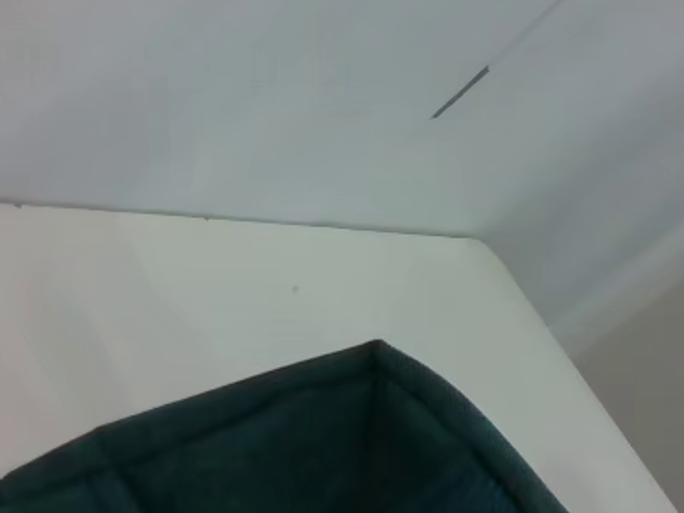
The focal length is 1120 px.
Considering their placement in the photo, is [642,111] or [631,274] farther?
[631,274]

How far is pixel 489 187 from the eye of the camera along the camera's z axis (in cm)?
79.1

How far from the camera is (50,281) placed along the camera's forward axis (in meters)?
0.476

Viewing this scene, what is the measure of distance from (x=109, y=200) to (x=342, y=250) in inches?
8.19

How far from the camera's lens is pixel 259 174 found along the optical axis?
588 mm

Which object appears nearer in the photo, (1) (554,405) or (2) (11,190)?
(2) (11,190)

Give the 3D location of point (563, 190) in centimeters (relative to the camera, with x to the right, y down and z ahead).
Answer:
(17.5, -5.2, 88.9)

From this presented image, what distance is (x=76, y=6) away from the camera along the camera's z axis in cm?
40.1

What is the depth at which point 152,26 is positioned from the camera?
1.422ft

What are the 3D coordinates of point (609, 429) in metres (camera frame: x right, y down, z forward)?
(0.203, 0.131, 0.851)

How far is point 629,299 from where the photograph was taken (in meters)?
1.404

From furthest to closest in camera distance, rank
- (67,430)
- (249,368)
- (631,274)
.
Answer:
(631,274), (249,368), (67,430)

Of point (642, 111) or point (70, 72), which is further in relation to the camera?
point (642, 111)

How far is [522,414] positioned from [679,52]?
26.3cm

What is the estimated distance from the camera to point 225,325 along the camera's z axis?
1.810ft

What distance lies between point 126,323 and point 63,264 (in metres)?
0.037

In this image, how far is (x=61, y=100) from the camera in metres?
0.444

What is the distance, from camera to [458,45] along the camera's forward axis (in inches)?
22.70

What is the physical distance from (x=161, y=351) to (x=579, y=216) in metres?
0.560

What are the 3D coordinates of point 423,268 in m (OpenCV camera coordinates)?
(0.057, 0.008, 0.783)

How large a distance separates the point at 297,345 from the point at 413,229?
221mm

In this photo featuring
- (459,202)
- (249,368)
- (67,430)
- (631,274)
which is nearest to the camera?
(67,430)

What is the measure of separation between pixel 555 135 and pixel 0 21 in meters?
0.464
